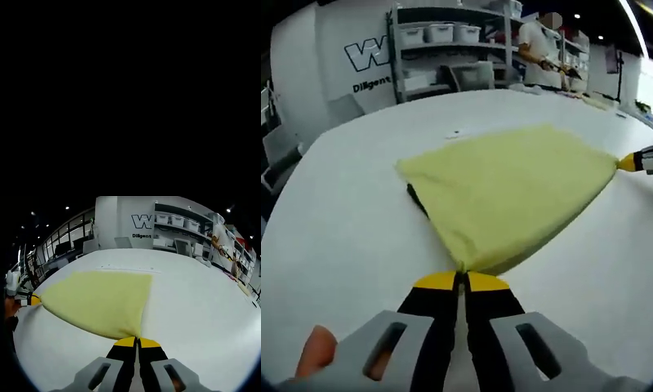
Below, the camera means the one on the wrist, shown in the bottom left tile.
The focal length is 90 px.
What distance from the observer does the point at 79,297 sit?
0.181m

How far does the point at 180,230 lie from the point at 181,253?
1.321 m

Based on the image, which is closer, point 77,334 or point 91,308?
point 77,334

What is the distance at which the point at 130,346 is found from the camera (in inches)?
3.25

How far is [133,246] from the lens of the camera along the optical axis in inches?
84.98

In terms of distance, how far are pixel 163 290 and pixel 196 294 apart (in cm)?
10.8

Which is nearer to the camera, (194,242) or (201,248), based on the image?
(201,248)

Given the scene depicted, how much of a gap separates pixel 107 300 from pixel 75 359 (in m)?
0.134

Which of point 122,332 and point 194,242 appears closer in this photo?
point 122,332

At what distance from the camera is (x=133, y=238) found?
6.630ft

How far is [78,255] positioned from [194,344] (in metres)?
2.389

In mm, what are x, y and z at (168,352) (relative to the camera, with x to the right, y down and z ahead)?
(48, 80, 103)

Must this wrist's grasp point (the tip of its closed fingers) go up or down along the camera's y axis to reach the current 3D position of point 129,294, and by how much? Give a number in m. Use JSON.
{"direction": "up", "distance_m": 0.064}

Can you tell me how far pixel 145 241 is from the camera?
202.6cm

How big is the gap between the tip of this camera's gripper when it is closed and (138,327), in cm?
1.3

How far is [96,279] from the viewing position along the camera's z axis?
0.253 metres

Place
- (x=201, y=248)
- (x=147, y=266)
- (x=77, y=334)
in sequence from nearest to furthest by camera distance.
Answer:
(x=77, y=334) → (x=147, y=266) → (x=201, y=248)

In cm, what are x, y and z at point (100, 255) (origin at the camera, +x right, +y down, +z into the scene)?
(-29.5, -36.3, 61.1)

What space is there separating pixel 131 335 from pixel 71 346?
0.362ft

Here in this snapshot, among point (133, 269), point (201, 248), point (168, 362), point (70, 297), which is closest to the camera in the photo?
point (168, 362)

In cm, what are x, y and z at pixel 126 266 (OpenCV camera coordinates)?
(-4.1, -13.6, 35.2)

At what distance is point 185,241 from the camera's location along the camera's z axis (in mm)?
847

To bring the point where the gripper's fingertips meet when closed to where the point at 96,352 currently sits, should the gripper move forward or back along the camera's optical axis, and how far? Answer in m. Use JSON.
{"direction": "back", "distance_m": 0.027}

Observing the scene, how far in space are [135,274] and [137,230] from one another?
237.7 centimetres

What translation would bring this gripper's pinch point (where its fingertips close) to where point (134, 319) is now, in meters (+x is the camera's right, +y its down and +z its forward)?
(-0.013, -0.019, 0.014)

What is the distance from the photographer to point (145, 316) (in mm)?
157

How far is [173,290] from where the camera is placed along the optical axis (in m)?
0.220
